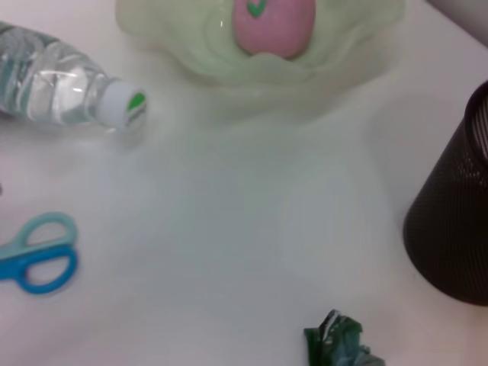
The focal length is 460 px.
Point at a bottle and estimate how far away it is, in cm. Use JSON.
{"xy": [51, 83], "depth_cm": 29.8}
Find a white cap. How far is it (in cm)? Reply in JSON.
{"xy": [123, 106], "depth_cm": 29.2}
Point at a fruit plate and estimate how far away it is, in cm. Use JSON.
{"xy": [194, 28], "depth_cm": 38.9}
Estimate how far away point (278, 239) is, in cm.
28.5
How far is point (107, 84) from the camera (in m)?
0.30
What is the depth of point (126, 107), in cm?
29.3
